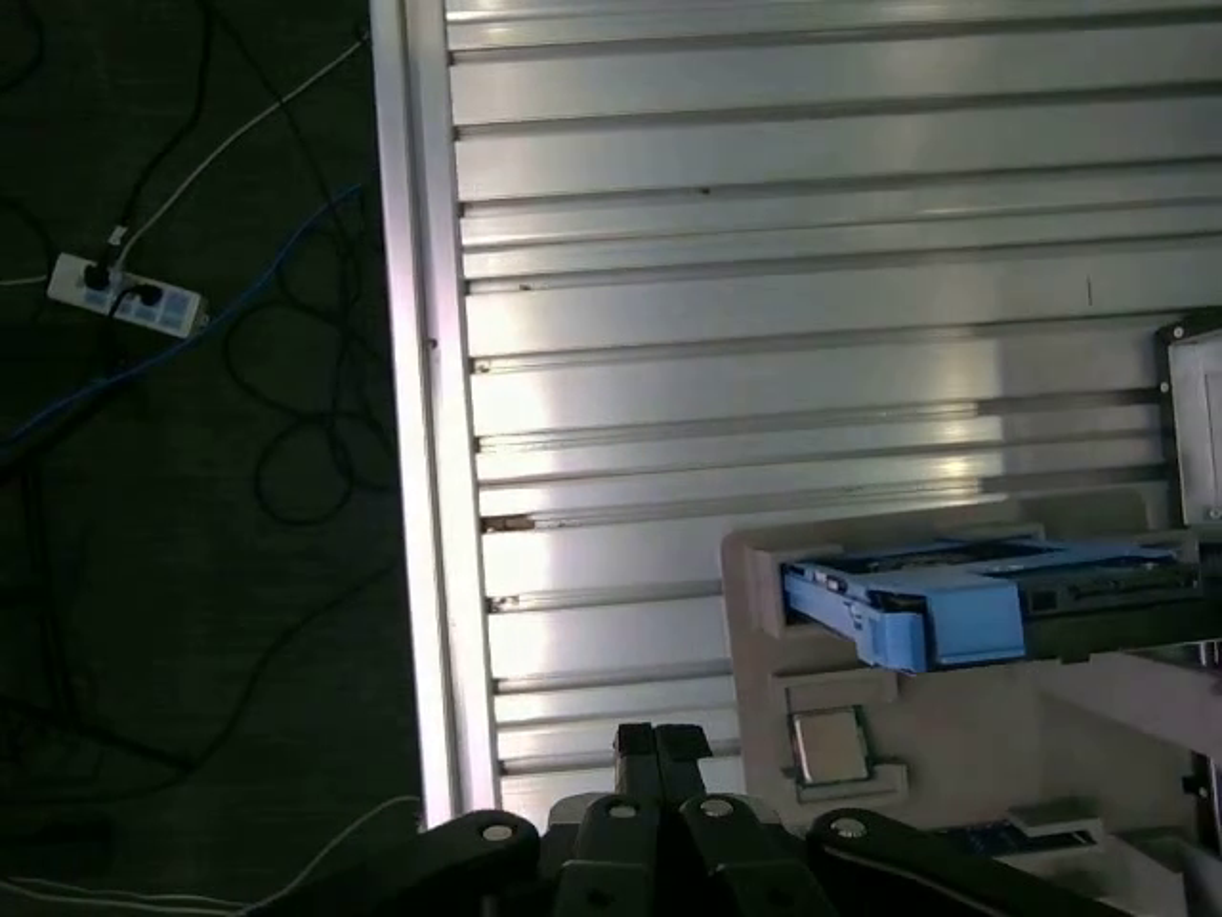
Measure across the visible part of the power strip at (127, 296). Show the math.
Real size ≈ 25.0 cm
Opposite edges: (53, 274), (205, 320)
Size in the image = √((205 - 53)² + (320 - 274)²) = 159 px
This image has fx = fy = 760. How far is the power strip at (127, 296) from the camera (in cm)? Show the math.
Distance = focal length · real size / size in the image = 760 · 25.0 / 159 = 119.5 cm
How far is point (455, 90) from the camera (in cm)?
38.8
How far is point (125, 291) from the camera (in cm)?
118.6
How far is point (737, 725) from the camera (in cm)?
37.6
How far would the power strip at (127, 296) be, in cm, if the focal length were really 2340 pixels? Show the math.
Distance = focal length · real size / size in the image = 2340 · 25.0 / 159 = 367.9 cm
